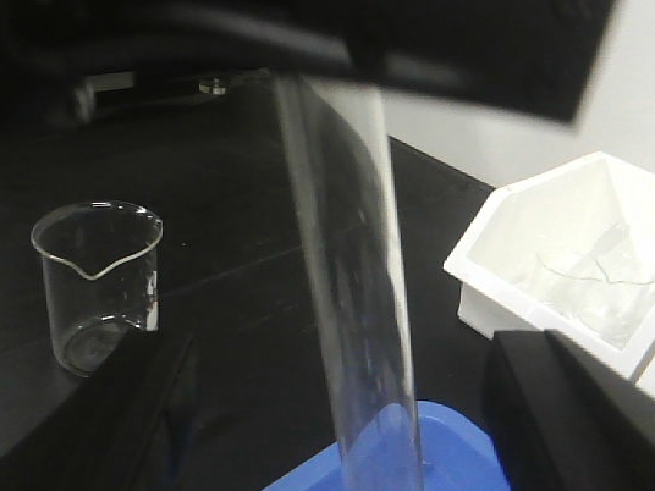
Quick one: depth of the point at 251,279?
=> 0.576 m
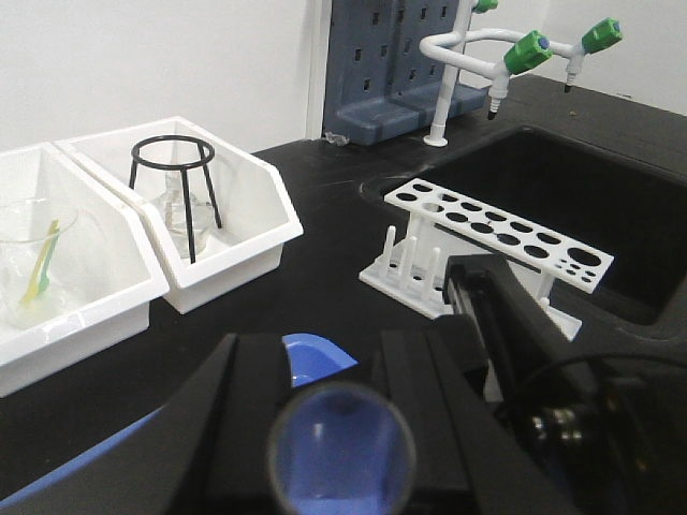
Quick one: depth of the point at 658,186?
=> 0.960 m
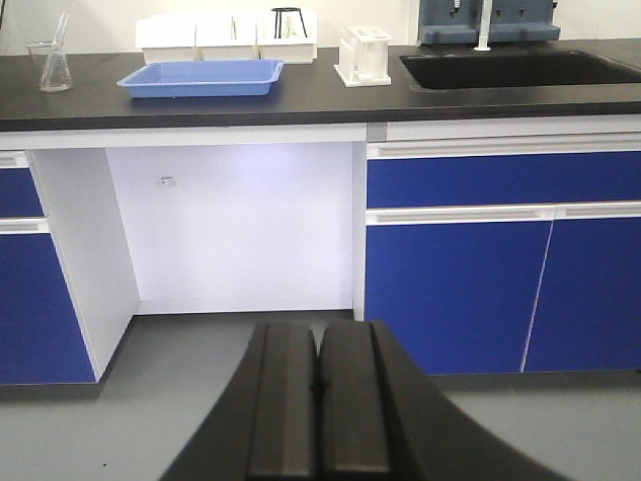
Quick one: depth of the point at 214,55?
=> 1.317 m
